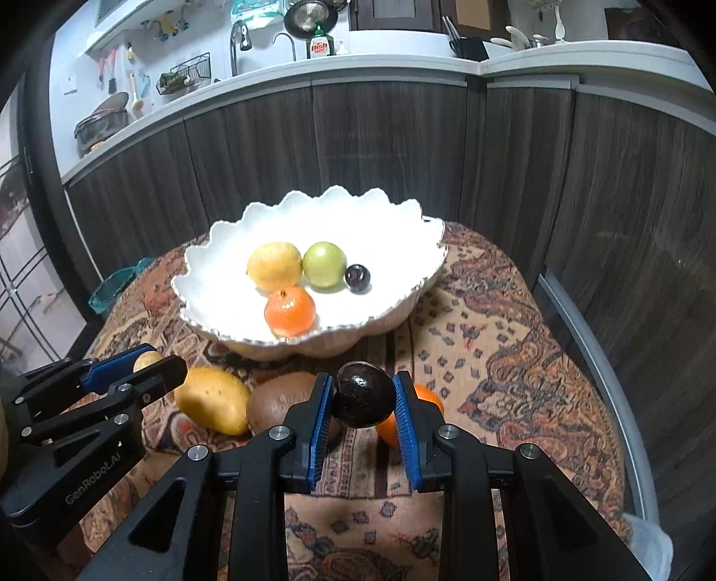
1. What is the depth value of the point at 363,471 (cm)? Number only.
15.8
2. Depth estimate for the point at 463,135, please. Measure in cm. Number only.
58.9
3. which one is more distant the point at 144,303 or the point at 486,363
point at 144,303
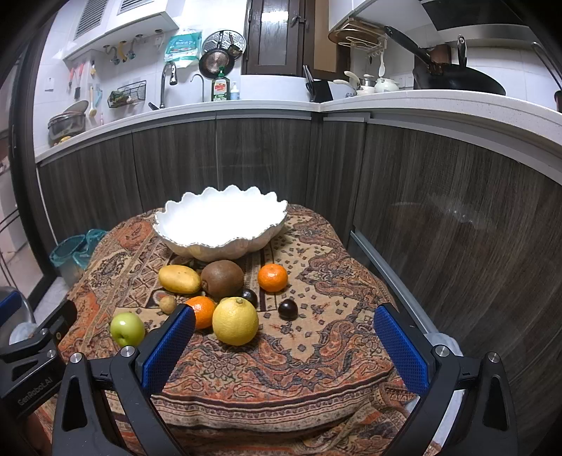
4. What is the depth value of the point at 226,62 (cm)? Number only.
96.6
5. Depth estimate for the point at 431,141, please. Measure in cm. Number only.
28.5
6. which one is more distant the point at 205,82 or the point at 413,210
point at 205,82
